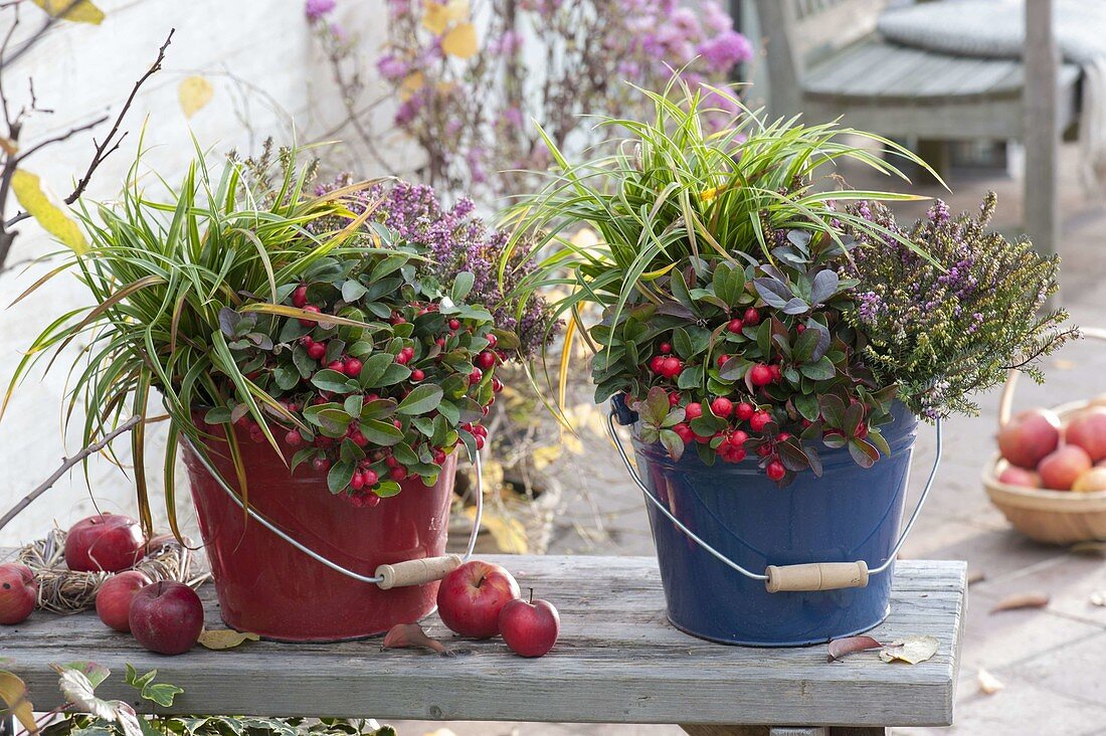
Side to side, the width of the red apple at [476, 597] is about 0.07 m.
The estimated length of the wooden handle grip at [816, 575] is 0.09 m.
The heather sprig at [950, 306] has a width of 0.19 m.
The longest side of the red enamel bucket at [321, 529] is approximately 0.23 m.
